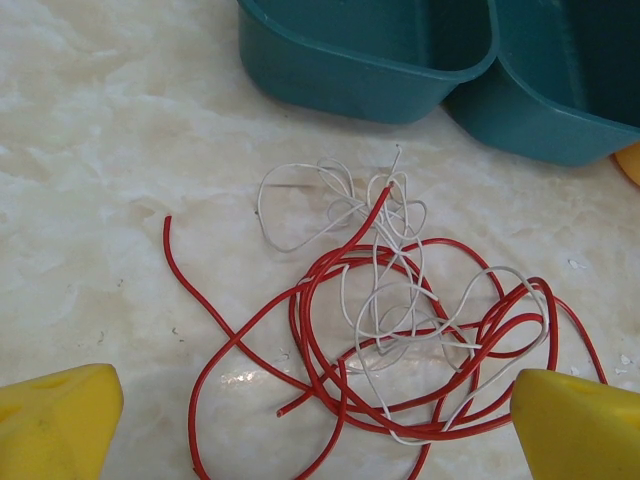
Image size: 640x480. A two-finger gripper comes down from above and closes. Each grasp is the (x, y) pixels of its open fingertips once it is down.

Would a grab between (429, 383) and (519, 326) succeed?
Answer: Yes

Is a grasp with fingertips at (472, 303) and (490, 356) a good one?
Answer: Yes

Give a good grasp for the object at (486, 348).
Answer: [[439, 333], [477, 381]]

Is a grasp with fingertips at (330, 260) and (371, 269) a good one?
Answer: No

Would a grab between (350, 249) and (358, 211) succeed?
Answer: No

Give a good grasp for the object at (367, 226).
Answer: [[337, 215], [374, 243]]

